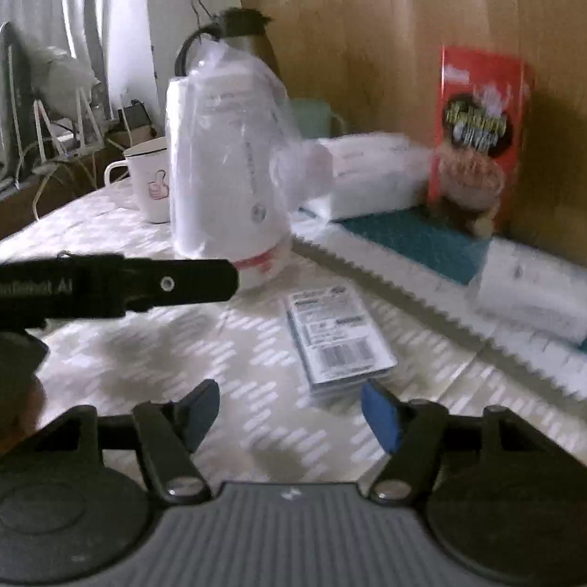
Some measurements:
Question: The white tissue pack @ 534,297 and the flat labelled packet @ 336,339: distance?
[A] 0.254 metres
[B] 0.132 metres
[C] 0.069 metres
[D] 0.488 metres
Answer: B

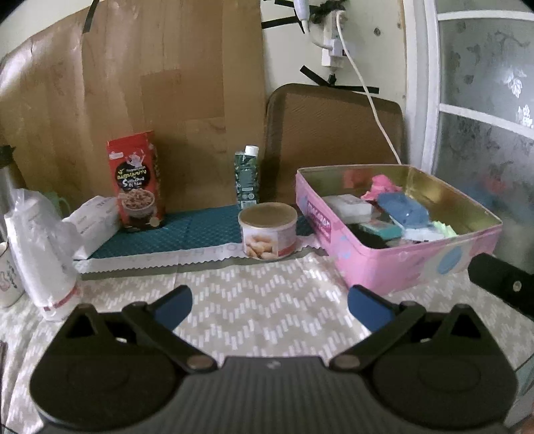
Question: The red snack box @ 135,180 and the teal mat @ 187,230: distance?
[A] 0.486 metres
[B] 0.926 metres
[C] 0.255 metres
[D] 0.134 metres
Answer: D

